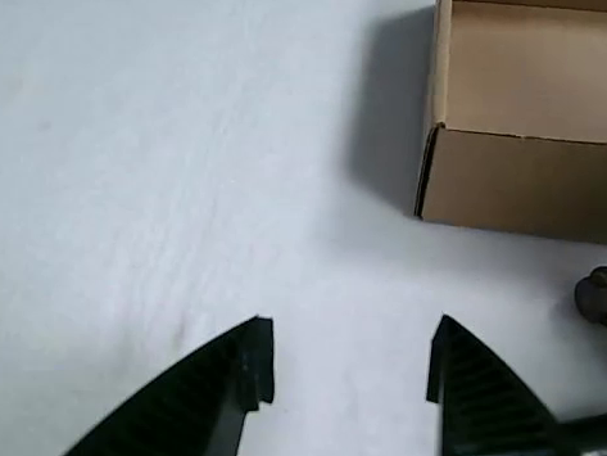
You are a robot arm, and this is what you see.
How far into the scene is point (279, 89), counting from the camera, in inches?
11 inches
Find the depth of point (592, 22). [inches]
12 inches
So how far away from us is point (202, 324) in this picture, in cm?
21 centimetres
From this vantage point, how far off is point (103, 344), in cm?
21 centimetres
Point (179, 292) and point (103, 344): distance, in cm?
3 centimetres
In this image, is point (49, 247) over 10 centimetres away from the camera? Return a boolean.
True
